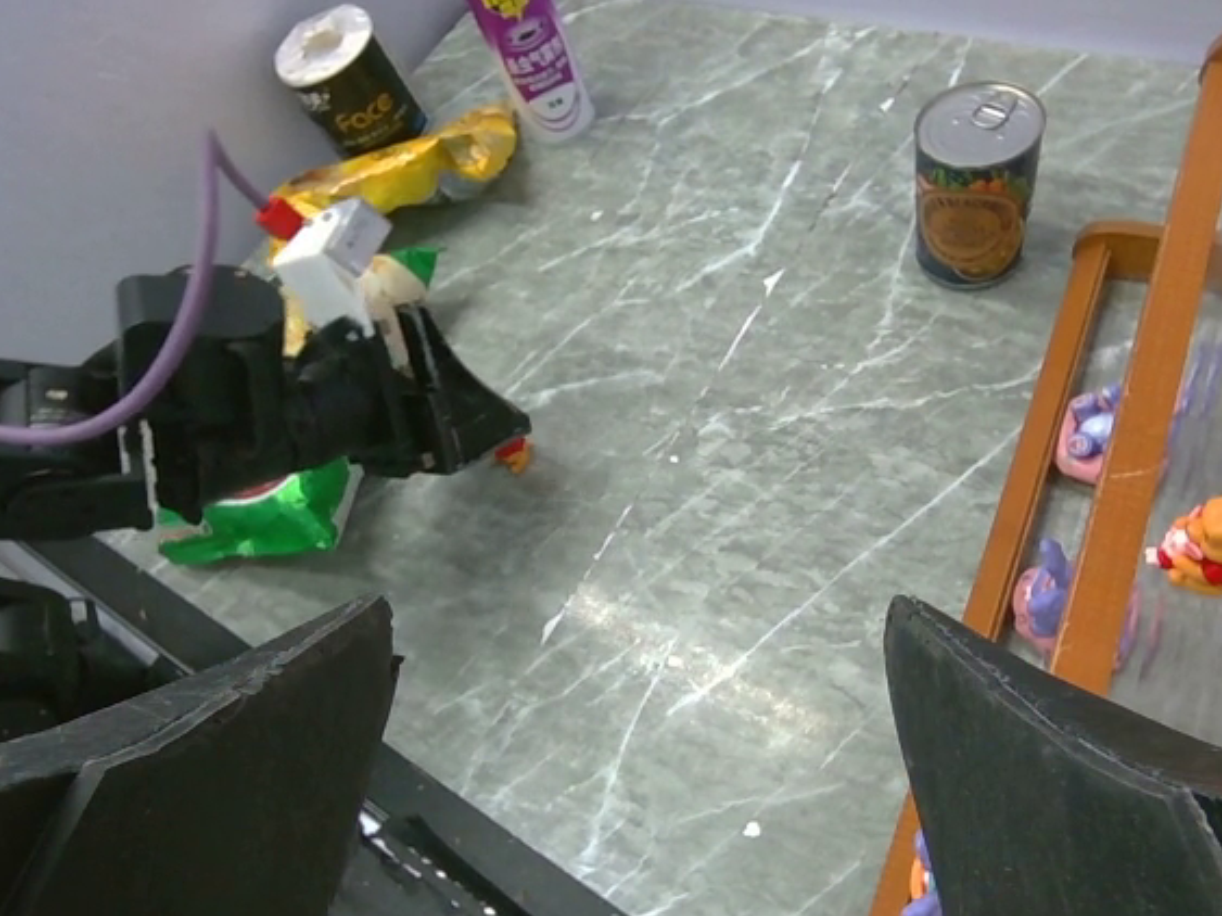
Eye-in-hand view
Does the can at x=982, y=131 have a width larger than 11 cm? nope
